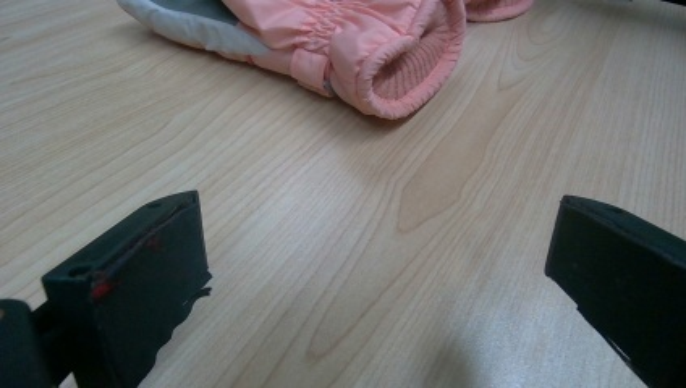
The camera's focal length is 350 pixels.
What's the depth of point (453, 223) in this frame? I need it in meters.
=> Somewhere near 0.146 m.
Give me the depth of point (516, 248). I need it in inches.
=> Depth: 5.5 in.
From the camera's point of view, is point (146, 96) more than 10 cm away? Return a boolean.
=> True
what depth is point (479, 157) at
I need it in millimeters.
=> It's roughly 173 mm from the lens.
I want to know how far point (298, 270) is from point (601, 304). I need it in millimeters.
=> It's about 90 mm.
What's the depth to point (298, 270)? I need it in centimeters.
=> Depth: 12.9 cm.
